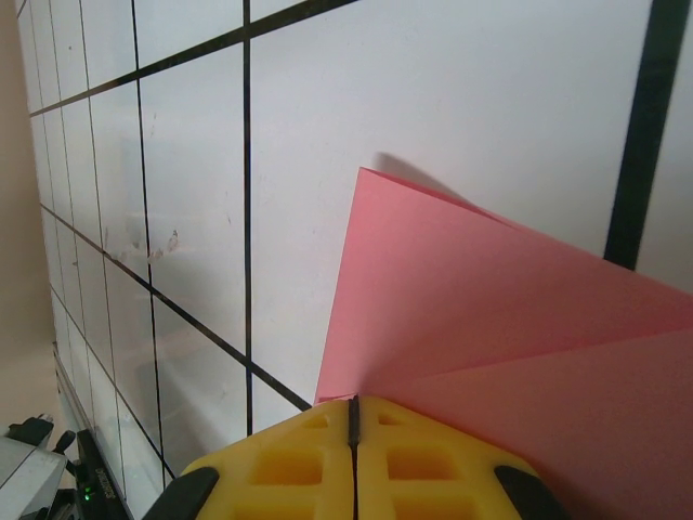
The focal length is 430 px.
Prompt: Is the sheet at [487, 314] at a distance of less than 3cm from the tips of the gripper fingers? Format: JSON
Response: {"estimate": false}

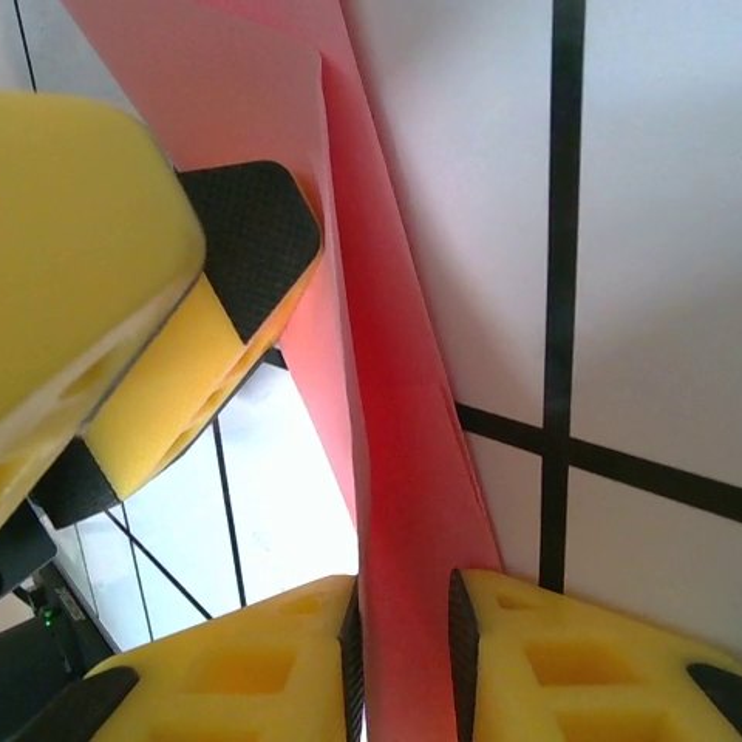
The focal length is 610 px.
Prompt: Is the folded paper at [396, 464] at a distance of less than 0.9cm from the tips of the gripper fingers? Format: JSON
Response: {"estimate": false}

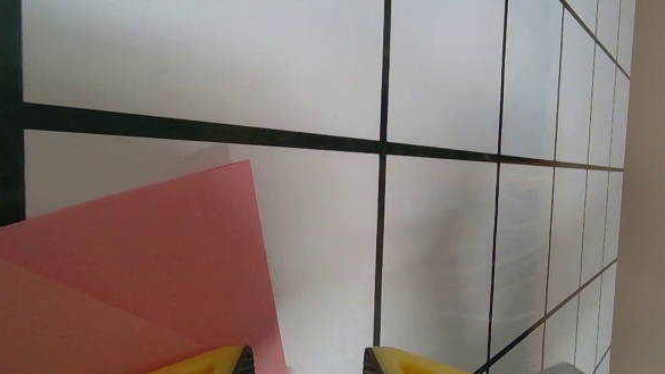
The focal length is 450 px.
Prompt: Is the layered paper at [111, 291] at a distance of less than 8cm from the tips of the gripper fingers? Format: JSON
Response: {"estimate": true}

